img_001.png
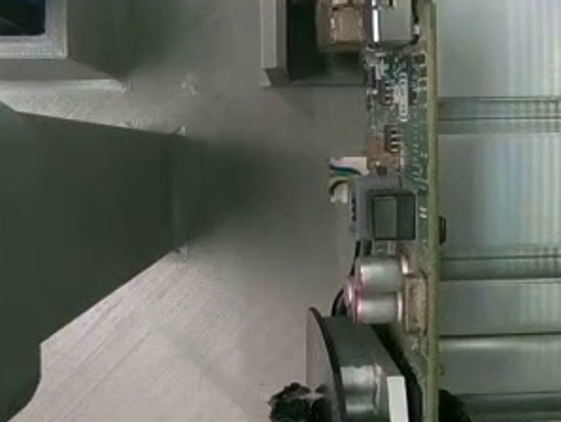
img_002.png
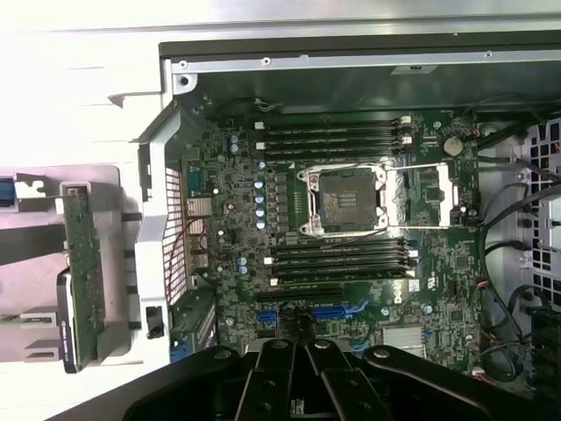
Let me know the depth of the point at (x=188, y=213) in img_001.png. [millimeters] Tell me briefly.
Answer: Maybe 195 mm.
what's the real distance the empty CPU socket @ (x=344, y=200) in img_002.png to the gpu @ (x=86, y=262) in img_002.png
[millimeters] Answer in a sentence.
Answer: That's roughly 258 mm.
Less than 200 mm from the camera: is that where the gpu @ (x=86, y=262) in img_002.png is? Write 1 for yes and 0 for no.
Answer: 0
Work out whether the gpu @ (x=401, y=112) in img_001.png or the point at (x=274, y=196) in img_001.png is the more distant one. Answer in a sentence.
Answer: The farther one is the point at (x=274, y=196) in img_001.png.
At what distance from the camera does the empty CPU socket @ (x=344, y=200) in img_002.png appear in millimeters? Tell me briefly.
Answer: 358 mm or so.
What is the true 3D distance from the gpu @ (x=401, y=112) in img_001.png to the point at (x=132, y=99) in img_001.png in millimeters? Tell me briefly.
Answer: ~91 mm
